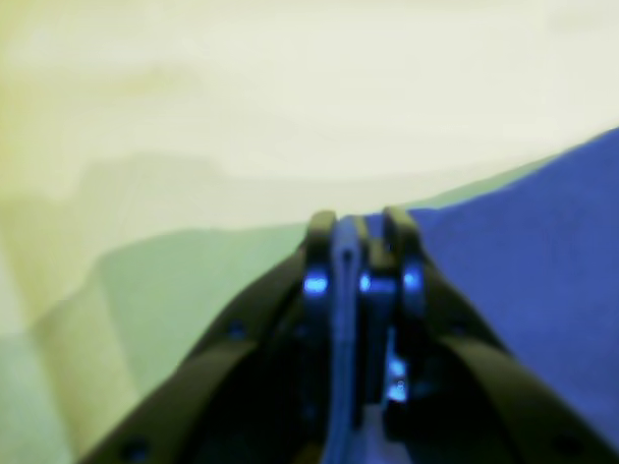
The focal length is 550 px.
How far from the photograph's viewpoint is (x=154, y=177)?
151 millimetres

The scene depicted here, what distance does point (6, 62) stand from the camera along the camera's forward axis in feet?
0.44

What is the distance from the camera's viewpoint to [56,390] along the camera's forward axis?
13.2cm

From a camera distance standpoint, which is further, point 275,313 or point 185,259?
point 185,259

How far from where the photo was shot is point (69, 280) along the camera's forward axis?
0.14m

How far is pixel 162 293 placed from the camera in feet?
0.49

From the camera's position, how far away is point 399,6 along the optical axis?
20.6 centimetres

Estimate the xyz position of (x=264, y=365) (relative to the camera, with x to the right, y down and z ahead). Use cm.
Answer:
(-0.7, 2.1, 8.5)

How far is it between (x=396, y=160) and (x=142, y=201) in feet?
0.31

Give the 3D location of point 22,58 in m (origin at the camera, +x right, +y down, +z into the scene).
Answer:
(-0.065, -0.039, 0.135)

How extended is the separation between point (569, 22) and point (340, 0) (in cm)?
14.7

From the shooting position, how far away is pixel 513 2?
0.25 m

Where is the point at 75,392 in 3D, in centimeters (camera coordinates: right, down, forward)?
(-5.6, 3.9, 13.5)

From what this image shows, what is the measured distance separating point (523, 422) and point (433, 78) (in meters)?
0.17

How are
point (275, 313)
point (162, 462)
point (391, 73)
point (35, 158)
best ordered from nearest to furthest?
point (162, 462) < point (275, 313) < point (35, 158) < point (391, 73)

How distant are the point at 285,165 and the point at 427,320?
0.309ft

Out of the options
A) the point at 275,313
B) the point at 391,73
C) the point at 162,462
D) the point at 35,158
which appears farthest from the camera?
the point at 391,73

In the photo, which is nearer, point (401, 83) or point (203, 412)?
point (203, 412)

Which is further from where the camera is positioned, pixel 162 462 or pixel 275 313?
pixel 275 313

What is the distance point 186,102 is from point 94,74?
0.02m

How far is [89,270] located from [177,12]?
0.07 metres

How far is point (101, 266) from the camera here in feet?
0.47

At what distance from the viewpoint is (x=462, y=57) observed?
0.738 ft
